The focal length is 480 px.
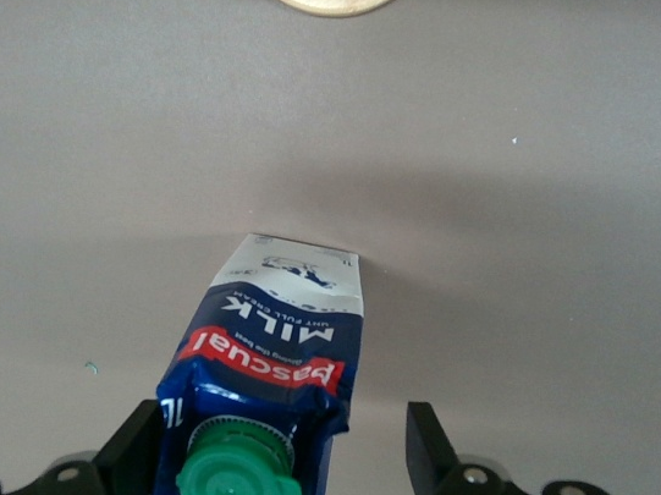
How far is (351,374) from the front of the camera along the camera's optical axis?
161mm

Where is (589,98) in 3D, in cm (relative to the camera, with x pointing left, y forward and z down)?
(-15.6, 29.1, -9.0)

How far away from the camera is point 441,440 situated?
12.7cm

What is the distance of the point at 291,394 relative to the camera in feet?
0.46

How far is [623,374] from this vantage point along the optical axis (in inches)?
13.10

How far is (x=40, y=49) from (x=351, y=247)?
0.768 ft

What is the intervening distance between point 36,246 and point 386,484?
312mm

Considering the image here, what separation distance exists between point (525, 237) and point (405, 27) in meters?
0.15

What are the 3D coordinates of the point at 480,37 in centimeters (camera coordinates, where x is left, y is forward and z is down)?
(-8.9, 28.4, -12.5)

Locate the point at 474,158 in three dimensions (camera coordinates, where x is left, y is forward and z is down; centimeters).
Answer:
(-9.0, 30.1, -5.6)

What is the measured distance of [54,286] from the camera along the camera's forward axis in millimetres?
330

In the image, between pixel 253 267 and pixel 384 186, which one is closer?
pixel 253 267

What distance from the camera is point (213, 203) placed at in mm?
313

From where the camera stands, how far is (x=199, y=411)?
0.436ft

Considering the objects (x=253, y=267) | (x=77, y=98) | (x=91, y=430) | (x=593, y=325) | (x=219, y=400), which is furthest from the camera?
(x=91, y=430)

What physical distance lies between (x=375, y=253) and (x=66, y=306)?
22.5cm

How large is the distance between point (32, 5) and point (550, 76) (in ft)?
1.05

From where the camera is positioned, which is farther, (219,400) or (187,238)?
(187,238)

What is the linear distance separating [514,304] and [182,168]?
0.787 feet

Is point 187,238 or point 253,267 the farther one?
point 187,238

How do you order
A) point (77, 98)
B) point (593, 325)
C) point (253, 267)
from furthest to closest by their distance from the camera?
point (593, 325)
point (77, 98)
point (253, 267)

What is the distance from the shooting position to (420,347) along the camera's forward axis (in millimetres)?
333

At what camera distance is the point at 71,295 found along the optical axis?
33.2cm
